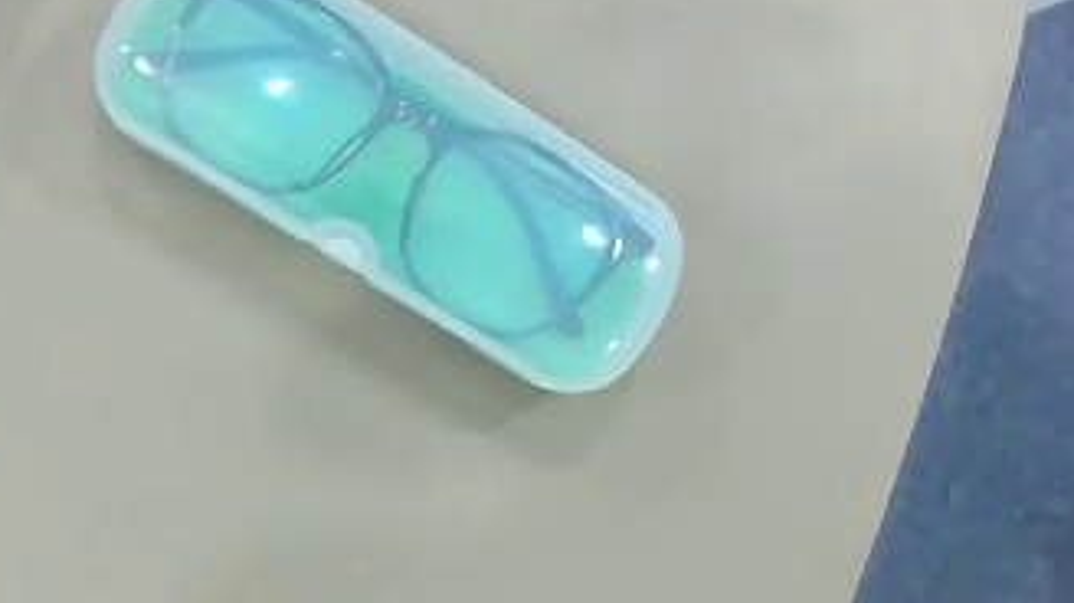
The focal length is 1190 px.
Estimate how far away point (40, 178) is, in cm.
29.6
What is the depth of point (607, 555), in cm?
33.4
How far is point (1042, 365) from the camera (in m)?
1.456
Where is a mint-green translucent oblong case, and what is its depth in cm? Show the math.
Location: (263, 80)
Opposite edges: (331, 258), (453, 60)
Size in the image = √((453 - 331)² + (258 - 60)²) = 233 px
True size ≈ 6.0 cm
Depth = focal length × true size / size in the image = 1190 × 6.0 / 233 = 30.6 cm
